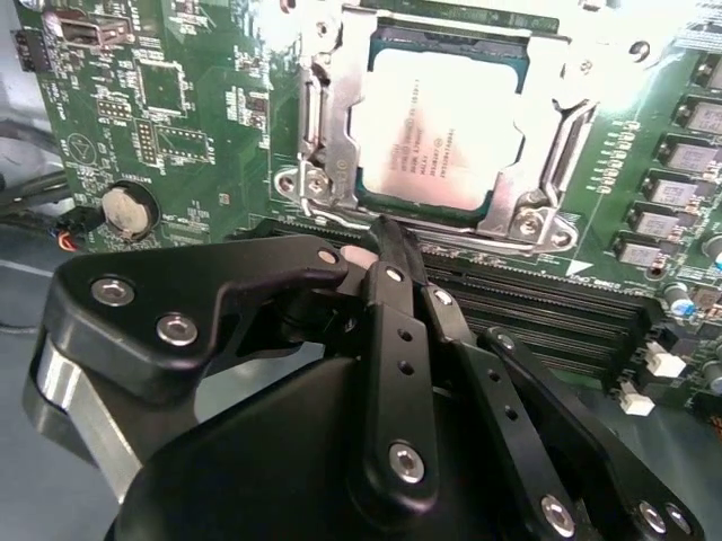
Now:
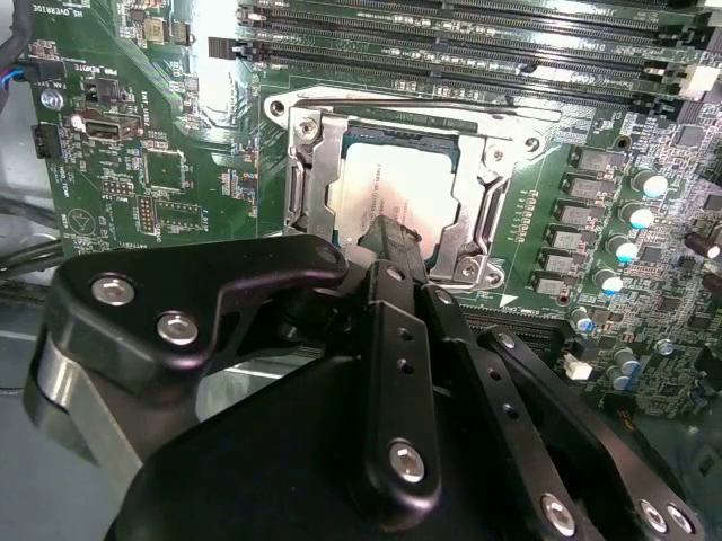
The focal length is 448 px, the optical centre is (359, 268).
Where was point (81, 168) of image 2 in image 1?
[73, 85]
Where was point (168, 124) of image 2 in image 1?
[161, 28]
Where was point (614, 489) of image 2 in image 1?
on the gripper
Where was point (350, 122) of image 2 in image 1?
[380, 20]
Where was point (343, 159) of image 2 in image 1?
[370, 72]
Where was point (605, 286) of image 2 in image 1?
[719, 259]
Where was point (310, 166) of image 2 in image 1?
[329, 82]
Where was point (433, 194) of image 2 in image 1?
[488, 122]
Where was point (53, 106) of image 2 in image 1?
[33, 6]
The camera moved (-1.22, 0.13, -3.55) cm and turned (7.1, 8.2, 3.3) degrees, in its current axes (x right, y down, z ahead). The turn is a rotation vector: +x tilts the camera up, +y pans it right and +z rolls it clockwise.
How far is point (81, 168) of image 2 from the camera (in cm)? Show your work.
Match in image 1: (73, 85)
Lens distortion: small
Without the rotation = (73, 85) rotated by (-7.1, -8.2, -3.3) degrees = (-22, 150)
Parallax in x = -22 − 81 = -103 px
Pixels from centre = -22 − 359 = -381 px
Depth = (focal length × move right − pixels from centre × move ahead) ÷ parallax = (448 × (-1.22) − (-381) × (-3.55)) ÷ (-103) = (-546.56 − 1352.55) ÷ (-103) = -1899.11 ÷ (-103) = 18.4 cm
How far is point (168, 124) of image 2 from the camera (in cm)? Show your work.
Match in image 1: (161, 28)
Lens distortion: small
Without the rotation = (161, 28) rotated by (-7.1, -8.2, -3.3) degrees = (80, 94)
Parallax in x = 80 − 168 = -88 px
Pixels from centre = 80 − 359 = -279 px
Depth = (focal length × move right − pixels from centre × move ahead) ÷ parallax = (448 × (-1.22) − (-279) × (-3.55)) ÷ (-88) = (-546.56 − 990.45) ÷ (-88) = -1537.01 ÷ (-88) = 17.5 cm
